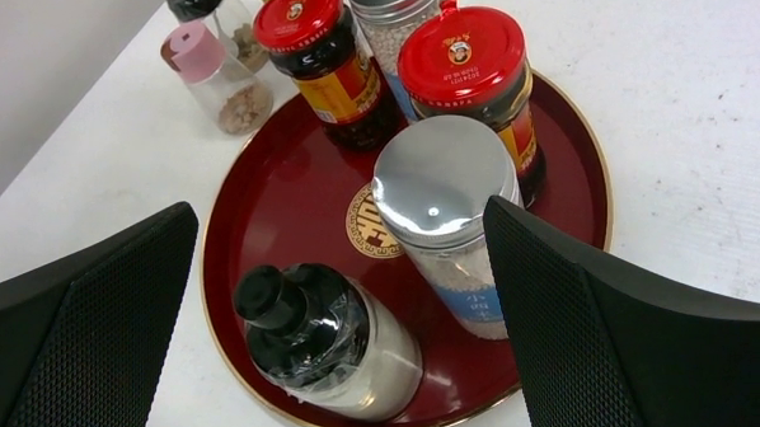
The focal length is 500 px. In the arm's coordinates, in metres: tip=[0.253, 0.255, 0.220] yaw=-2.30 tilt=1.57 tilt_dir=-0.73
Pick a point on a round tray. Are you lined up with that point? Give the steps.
Round tray: pixel (295, 203)
Spot straight below the gripper: (480, 379)
Gap right in the picture: about -0.129 m
Gap up in the picture: about 0.150 m
Picture right, in the arm's axes = (cos(yaw), sin(yaw)) = (cos(-2.30), sin(-2.30)) = (-0.666, -0.746)
Picture up, in the arm's axes = (-sin(yaw), cos(yaw)) = (0.746, -0.666)
Move = gap right * picture right + gap up * picture up = -0.129 * (-0.666, -0.746) + 0.150 * (0.746, -0.666) = (0.198, -0.004) m
Target = tip + move = (0.253, 0.255) + (0.198, -0.004) = (0.451, 0.251) m
Length of the move = sqrt(0.198^2 + (-0.004)^2) = 0.198 m
Lined up (within 0.02 m)? 0.198 >= 0.02, so no
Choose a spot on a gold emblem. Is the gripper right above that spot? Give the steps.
Gold emblem: pixel (369, 235)
Spot straight below the gripper: (480, 379)
Gap right in the picture: about -0.065 m
Gap up in the picture: about 0.107 m
Picture right, in the arm's axes = (cos(yaw), sin(yaw)) = (cos(-2.30), sin(-2.30)) = (-0.666, -0.746)
Picture up, in the arm's axes = (-sin(yaw), cos(yaw)) = (0.746, -0.666)
Move = gap right * picture right + gap up * picture up = -0.065 * (-0.666, -0.746) + 0.107 * (0.746, -0.666) = (0.123, -0.023) m
Target = tip + move = (0.253, 0.255) + (0.123, -0.023) = (0.376, 0.232) m
Length of the move = sqrt(0.123^2 + (-0.023)^2) = 0.125 m
Lined up (within 0.02 m)? 0.125 >= 0.02, so no
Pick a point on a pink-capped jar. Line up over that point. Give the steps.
Pink-capped jar: pixel (228, 90)
Spot straight below the gripper: (480, 379)
Gap right in the picture: about -0.180 m
Gap up in the picture: about 0.255 m
Picture right, in the arm's axes = (cos(yaw), sin(yaw)) = (cos(-2.30), sin(-2.30)) = (-0.666, -0.746)
Picture up, in the arm's axes = (-sin(yaw), cos(yaw)) = (0.746, -0.666)
Move = gap right * picture right + gap up * picture up = -0.180 * (-0.666, -0.746) + 0.255 * (0.746, -0.666) = (0.310, -0.036) m
Target = tip + move = (0.253, 0.255) + (0.310, -0.036) = (0.563, 0.219) m
Length of the move = sqrt(0.310^2 + (-0.036)^2) = 0.312 m
Lined up already (within 0.02 m)? 0.312 >= 0.02, so no
